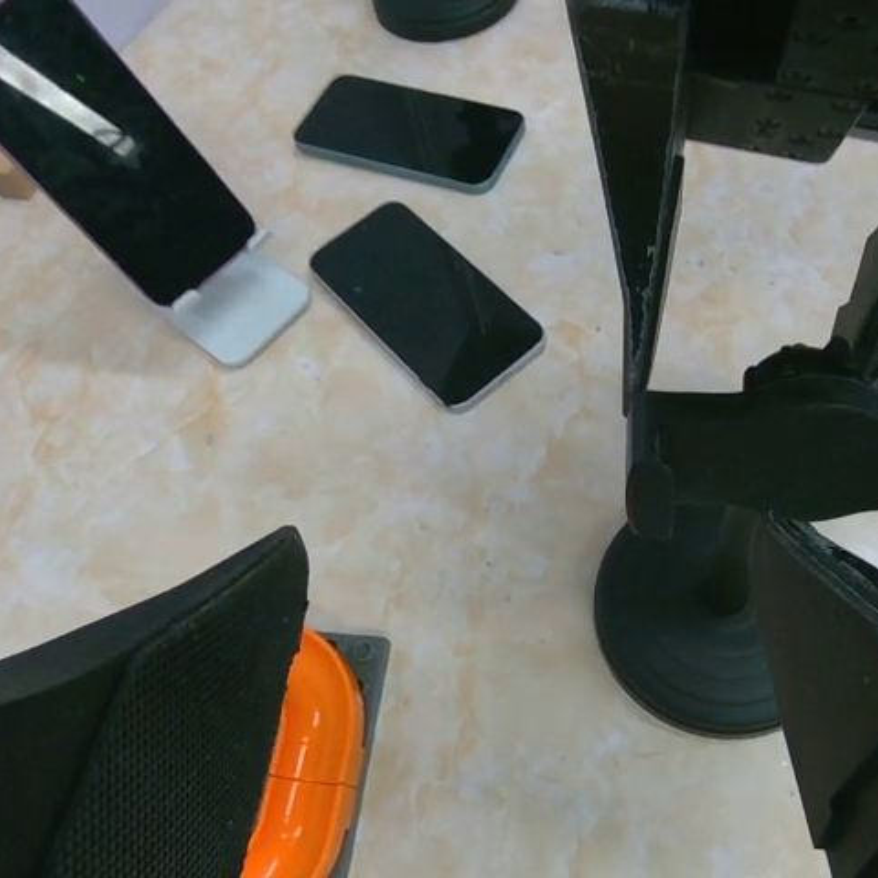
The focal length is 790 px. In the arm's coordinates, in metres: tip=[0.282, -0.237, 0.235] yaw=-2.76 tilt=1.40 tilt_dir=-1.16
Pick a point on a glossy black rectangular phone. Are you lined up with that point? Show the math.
Glossy black rectangular phone: pixel (26, 64)
Where the gripper would land, going straight down: (610, 742)
Error right in the picture ≈ -0.245 m
Error up in the picture ≈ 0.270 m
Picture right, in the arm's axes = (cos(yaw), sin(yaw)) = (cos(-2.76), sin(-2.76)) = (-0.928, -0.372)
Picture up, in the arm's axes = (-sin(yaw), cos(yaw)) = (0.372, -0.928)
Move = error right × picture right + error up × picture up = -0.245 × (-0.928, -0.372) + 0.270 × (0.372, -0.928) = (0.328, -0.159) m
Target = tip + move = (0.282, -0.237) + (0.328, -0.159) = (0.610, -0.396) m
Length of the move = √(0.328² + (-0.159)²) = 0.365 m
Lined up (within 0.02 m)? 0.365 ≥ 0.02, so no
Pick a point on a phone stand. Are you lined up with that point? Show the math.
Phone stand: pixel (247, 302)
Where the gripper would land, going straight down: (610, 742)
Error right in the picture ≈ -0.200 m
Error up in the picture ≈ 0.244 m
Picture right, in the arm's axes = (cos(yaw), sin(yaw)) = (cos(-2.76), sin(-2.76)) = (-0.928, -0.372)
Picture up, in the arm's axes = (-sin(yaw), cos(yaw)) = (0.372, -0.928)
Move = error right × picture right + error up × picture up = -0.200 × (-0.928, -0.372) + 0.244 × (0.372, -0.928) = (0.276, -0.152) m
Target = tip + move = (0.282, -0.237) + (0.276, -0.152) = (0.558, -0.389) m
Length of the move = √(0.276² + (-0.152)²) = 0.315 m
Lined up (within 0.02 m)? 0.315 ≥ 0.02, so no
